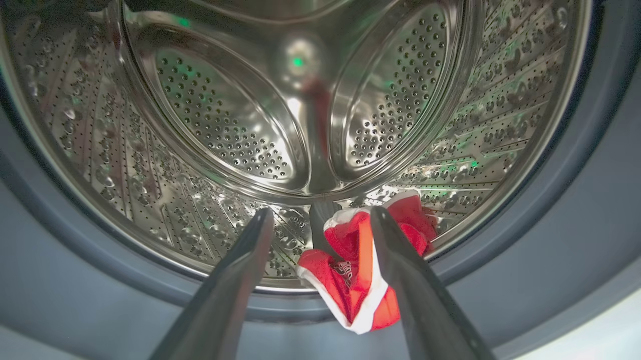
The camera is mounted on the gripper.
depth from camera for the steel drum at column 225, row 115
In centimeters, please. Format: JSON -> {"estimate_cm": 40.3}
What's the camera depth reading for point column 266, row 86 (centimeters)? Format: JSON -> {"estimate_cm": 38.1}
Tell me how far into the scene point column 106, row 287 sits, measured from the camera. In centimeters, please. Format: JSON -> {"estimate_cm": 14.1}
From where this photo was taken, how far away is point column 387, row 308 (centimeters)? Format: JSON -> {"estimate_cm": 17.3}
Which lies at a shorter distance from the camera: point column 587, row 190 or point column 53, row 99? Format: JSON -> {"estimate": "point column 587, row 190"}
